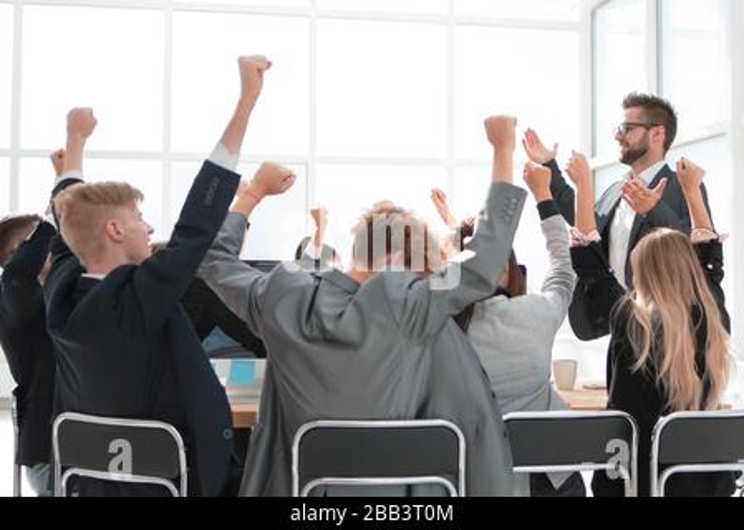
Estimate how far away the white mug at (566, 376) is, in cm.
290.2
